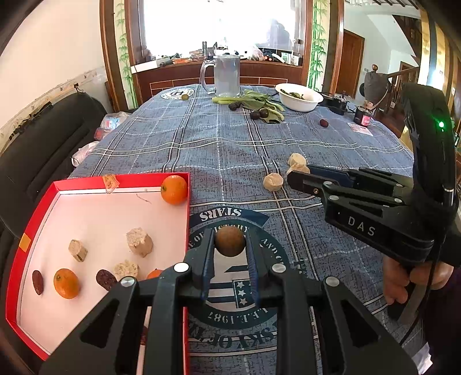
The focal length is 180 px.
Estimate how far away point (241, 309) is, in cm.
13.1
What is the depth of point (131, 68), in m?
0.883
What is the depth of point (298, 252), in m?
0.170
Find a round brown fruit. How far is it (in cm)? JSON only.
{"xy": [230, 241], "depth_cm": 11.2}
